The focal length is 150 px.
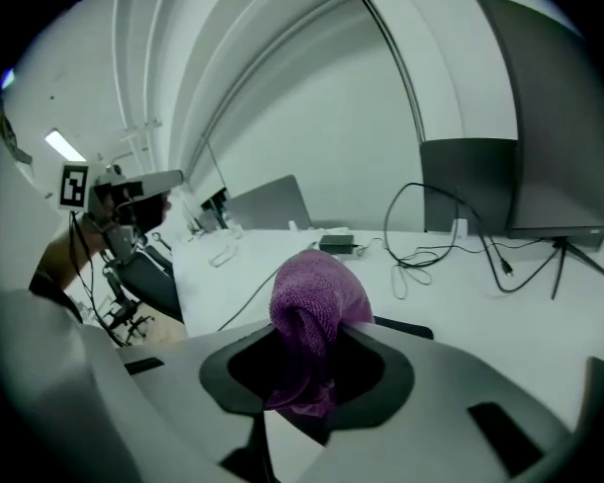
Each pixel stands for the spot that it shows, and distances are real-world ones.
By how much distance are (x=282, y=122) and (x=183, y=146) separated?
1400 millimetres

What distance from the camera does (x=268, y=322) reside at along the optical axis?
9.1 centimetres

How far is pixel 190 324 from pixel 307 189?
2.793 feet

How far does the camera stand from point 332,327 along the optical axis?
0.078m

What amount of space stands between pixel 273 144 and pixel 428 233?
933 millimetres

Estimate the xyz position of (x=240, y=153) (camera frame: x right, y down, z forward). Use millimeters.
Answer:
(-496, -706, 1058)

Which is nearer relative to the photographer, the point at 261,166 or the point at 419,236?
the point at 419,236

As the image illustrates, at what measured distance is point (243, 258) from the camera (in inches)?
25.87

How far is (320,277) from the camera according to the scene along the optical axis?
9.4cm

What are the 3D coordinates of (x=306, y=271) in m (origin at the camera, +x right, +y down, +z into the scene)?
(0.003, 0.020, 0.100)

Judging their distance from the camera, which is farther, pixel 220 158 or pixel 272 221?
pixel 220 158

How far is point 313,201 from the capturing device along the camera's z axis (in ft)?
2.937

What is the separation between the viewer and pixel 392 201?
597 mm

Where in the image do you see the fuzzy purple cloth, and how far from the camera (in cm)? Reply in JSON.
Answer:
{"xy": [314, 295], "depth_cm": 8.3}

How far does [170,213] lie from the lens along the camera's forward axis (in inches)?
97.88

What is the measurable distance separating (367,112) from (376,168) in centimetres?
24.0

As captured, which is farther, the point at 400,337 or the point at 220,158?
the point at 220,158

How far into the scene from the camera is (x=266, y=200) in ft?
2.406
